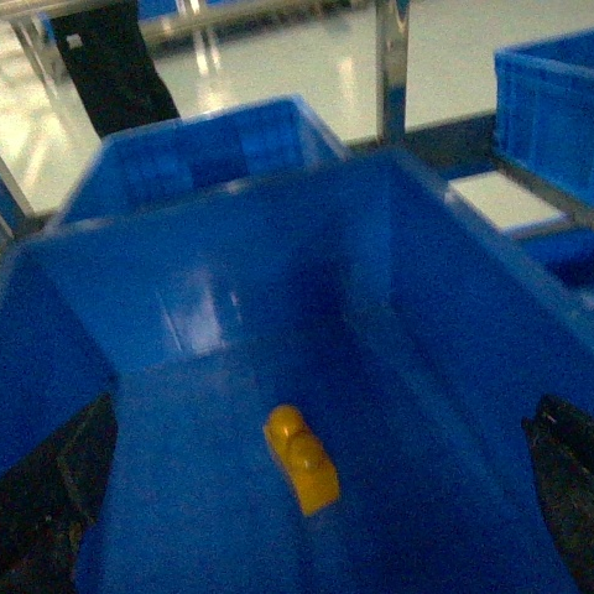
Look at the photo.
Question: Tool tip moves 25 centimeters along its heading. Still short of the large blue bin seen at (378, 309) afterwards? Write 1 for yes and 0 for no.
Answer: 1

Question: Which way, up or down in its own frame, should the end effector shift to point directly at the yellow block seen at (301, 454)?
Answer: down

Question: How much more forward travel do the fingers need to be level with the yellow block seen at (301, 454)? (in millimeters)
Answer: 171

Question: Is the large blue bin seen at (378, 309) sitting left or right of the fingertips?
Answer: right

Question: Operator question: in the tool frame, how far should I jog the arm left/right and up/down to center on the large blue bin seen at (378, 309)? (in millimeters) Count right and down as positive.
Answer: (105, 199)

